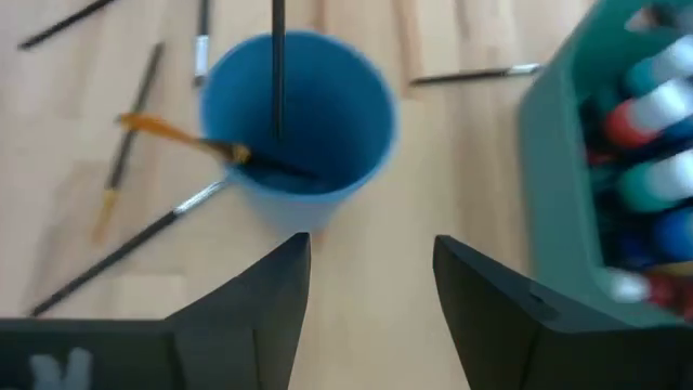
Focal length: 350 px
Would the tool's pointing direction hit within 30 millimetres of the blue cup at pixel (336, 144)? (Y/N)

Y.

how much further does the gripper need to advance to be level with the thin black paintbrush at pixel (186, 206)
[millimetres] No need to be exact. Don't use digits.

One hundred thirty-four millimetres.

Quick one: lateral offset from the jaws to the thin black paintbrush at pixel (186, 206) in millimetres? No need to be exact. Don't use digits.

One hundred twenty-three millimetres to the left.

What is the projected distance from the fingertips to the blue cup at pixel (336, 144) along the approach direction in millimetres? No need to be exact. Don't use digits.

One hundred thirty millimetres.

